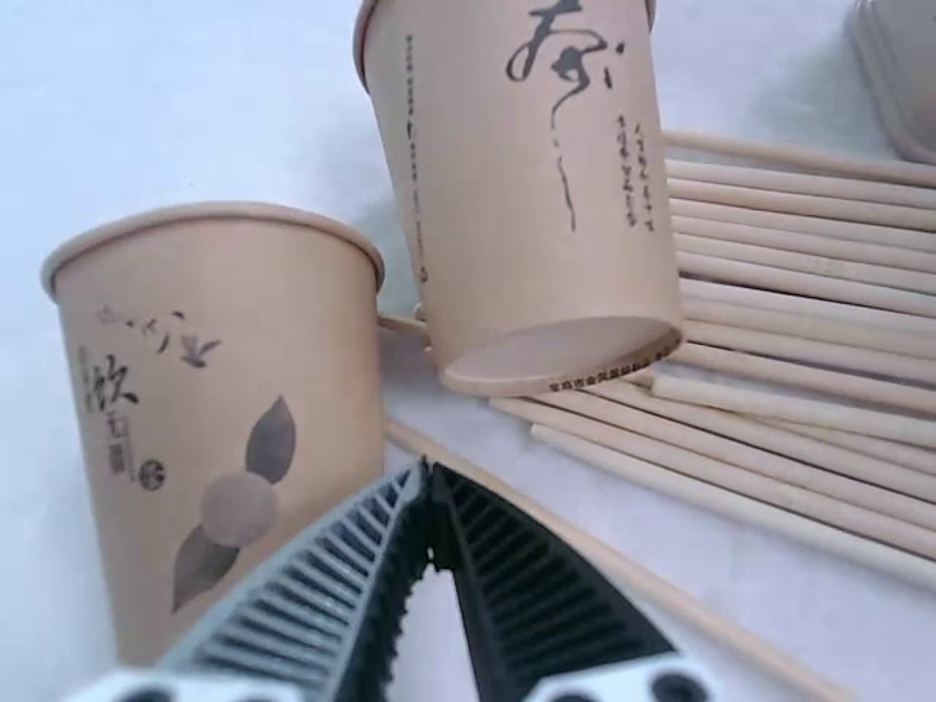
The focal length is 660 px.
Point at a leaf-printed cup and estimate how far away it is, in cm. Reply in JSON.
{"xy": [221, 424], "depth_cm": 12.4}
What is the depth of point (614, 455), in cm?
15.1
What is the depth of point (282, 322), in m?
0.13
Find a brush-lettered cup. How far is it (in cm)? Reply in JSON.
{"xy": [527, 192], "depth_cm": 11.6}
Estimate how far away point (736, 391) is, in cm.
15.5
